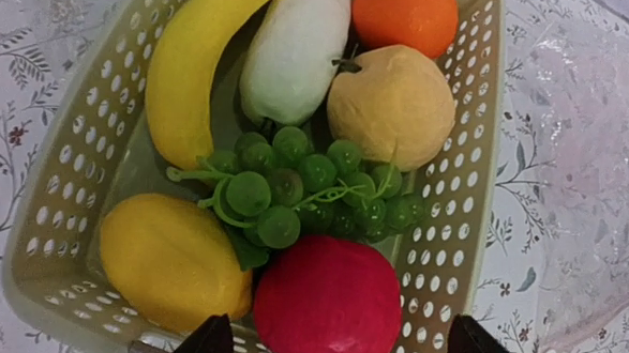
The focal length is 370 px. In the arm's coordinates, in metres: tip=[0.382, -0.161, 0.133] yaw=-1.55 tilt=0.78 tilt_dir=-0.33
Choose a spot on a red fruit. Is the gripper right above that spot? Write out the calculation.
Red fruit: at (327, 312)
Going straight down, the gripper lands at: (297, 305)
Gap right in the image: about 0.013 m
Gap up in the image: about -0.003 m
Image right, in the arm's axes = (cos(yaw), sin(yaw)) = (cos(-1.55), sin(-1.55)) = (0.021, -1.000)
Image up, in the arm's axes = (-sin(yaw), cos(yaw)) = (1.000, 0.021)
Move = gap right * image right + gap up * image up = 0.013 * (0.021, -1.000) + (-0.003) * (1.000, 0.021) = (-0.003, -0.013) m
Goal = tip + move = (0.382, -0.161) + (-0.003, -0.013) = (0.379, -0.174) m
Length of the move = sqrt((-0.003)^2 + (-0.013)^2) = 0.013 m
Lined up (within 0.02 m)? 0.013 < 0.02, so yes
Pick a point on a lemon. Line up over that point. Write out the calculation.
Lemon: at (167, 256)
Going straight down, the gripper lands at: (297, 305)
Gap right in the image: about -0.057 m
Gap up in the image: about 0.019 m
Image right, in the arm's axes = (cos(yaw), sin(yaw)) = (cos(-1.55), sin(-1.55)) = (0.021, -1.000)
Image up, in the arm's axes = (-sin(yaw), cos(yaw)) = (1.000, 0.021)
Move = gap right * image right + gap up * image up = -0.057 * (0.021, -1.000) + 0.019 * (1.000, 0.021) = (0.018, 0.057) m
Goal = tip + move = (0.382, -0.161) + (0.018, 0.057) = (0.400, -0.104) m
Length of the move = sqrt(0.018^2 + 0.057^2) = 0.060 m
Lined up before the move (within 0.02 m)? 0.060 >= 0.02, so no
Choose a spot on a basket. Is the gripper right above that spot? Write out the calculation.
Basket: at (99, 157)
Going straight down, the gripper lands at: (297, 305)
Gap right in the image: about -0.104 m
Gap up in the image: about 0.066 m
Image right, in the arm's axes = (cos(yaw), sin(yaw)) = (cos(-1.55), sin(-1.55)) = (0.021, -1.000)
Image up, in the arm's axes = (-sin(yaw), cos(yaw)) = (1.000, 0.021)
Move = gap right * image right + gap up * image up = -0.104 * (0.021, -1.000) + 0.066 * (1.000, 0.021) = (0.064, 0.105) m
Goal = tip + move = (0.382, -0.161) + (0.064, 0.105) = (0.446, -0.056) m
Length of the move = sqrt(0.064^2 + 0.105^2) = 0.123 m
Lined up (within 0.02 m)? 0.123 >= 0.02, so no
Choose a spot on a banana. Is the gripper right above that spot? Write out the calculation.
Banana: at (184, 61)
Going straight down, the gripper lands at: (297, 305)
Gap right in the image: about -0.058 m
Gap up in the image: about 0.109 m
Image right, in the arm's axes = (cos(yaw), sin(yaw)) = (cos(-1.55), sin(-1.55)) = (0.021, -1.000)
Image up, in the arm's axes = (-sin(yaw), cos(yaw)) = (1.000, 0.021)
Move = gap right * image right + gap up * image up = -0.058 * (0.021, -1.000) + 0.109 * (1.000, 0.021) = (0.108, 0.060) m
Goal = tip + move = (0.382, -0.161) + (0.108, 0.060) = (0.490, -0.101) m
Length of the move = sqrt(0.108^2 + 0.060^2) = 0.124 m
Lined up (within 0.02 m)? 0.124 >= 0.02, so no
